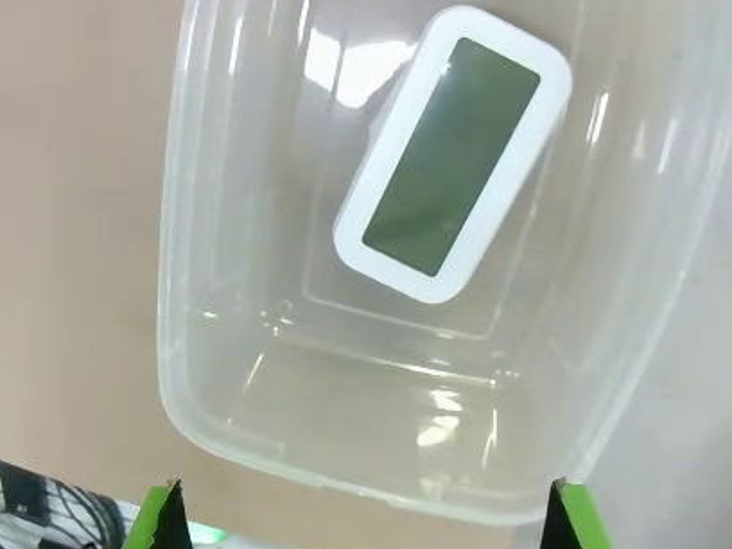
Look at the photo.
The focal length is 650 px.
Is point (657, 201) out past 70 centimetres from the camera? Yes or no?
no
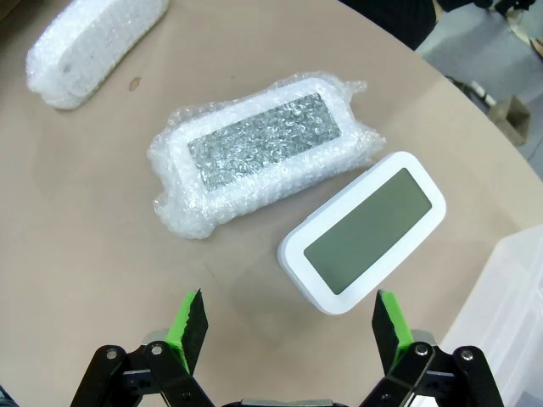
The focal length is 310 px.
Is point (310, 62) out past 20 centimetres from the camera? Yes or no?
yes
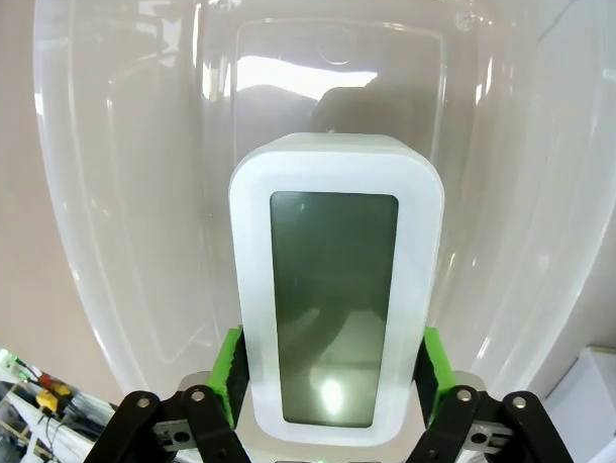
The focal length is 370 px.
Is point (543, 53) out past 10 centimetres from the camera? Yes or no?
yes
